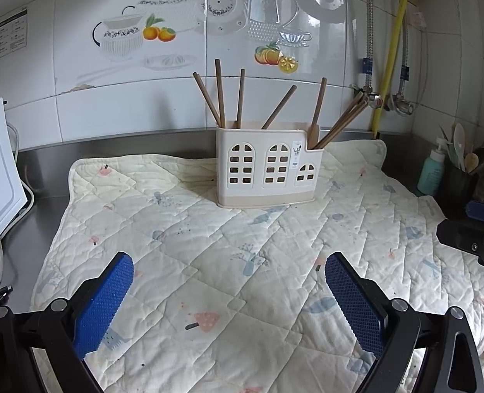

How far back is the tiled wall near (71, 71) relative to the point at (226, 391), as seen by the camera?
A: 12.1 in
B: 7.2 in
B
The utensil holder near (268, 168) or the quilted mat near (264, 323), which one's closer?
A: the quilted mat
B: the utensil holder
A
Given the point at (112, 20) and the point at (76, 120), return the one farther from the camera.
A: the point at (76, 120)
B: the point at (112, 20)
A
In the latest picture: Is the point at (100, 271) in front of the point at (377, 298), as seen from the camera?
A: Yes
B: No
B
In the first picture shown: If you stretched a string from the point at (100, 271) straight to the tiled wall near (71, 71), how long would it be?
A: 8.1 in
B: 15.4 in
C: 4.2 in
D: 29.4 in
B
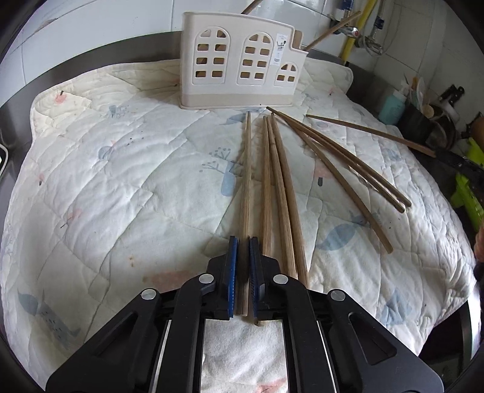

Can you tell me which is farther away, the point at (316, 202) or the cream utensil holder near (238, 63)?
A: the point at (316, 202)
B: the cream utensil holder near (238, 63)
B
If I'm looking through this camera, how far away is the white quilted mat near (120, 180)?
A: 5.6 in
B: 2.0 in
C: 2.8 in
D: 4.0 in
A
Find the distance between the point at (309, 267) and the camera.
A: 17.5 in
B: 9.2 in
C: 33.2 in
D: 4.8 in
D
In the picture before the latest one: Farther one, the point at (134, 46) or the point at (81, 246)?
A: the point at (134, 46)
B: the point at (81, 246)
A
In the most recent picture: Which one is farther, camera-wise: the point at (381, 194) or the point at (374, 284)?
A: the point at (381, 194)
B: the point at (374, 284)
A
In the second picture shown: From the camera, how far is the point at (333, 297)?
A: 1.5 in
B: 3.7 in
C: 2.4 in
C
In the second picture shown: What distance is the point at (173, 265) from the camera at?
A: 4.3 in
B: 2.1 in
A
